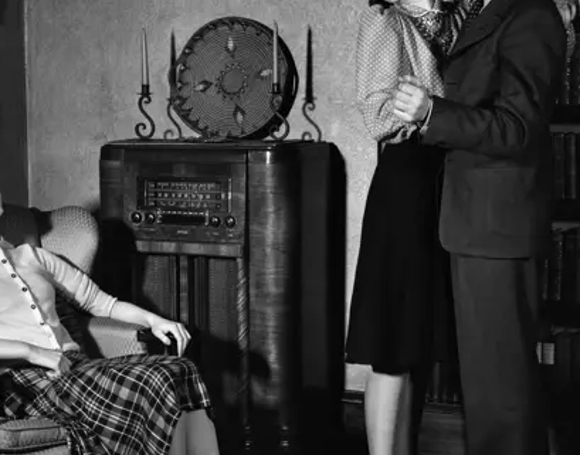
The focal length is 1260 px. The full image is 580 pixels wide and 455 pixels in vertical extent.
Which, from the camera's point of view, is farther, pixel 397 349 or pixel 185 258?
pixel 185 258

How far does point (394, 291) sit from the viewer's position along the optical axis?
3431 mm

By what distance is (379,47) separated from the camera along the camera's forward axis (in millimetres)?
3301

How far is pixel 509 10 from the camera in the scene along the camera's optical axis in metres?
3.14

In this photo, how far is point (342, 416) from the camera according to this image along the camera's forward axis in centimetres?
435

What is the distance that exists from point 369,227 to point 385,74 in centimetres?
44

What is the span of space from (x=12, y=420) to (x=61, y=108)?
176cm

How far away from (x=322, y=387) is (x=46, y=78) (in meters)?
1.57

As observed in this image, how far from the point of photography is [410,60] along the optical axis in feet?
11.0

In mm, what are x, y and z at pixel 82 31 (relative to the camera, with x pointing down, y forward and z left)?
(-724, 4607, 765)

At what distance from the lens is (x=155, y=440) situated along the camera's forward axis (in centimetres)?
312

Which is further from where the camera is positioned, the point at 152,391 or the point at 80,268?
the point at 80,268

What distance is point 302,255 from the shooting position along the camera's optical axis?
13.6ft

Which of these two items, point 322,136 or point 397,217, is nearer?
point 397,217

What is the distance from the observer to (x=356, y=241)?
431 centimetres

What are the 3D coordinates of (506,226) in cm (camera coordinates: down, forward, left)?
(0, 317, -54)

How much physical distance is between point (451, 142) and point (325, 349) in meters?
1.32

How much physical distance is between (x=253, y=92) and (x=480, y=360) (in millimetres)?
1468

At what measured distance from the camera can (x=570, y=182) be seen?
4119 mm

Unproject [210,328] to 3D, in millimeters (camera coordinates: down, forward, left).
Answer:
(327, 4070, 258)

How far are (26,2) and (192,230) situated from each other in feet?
4.16
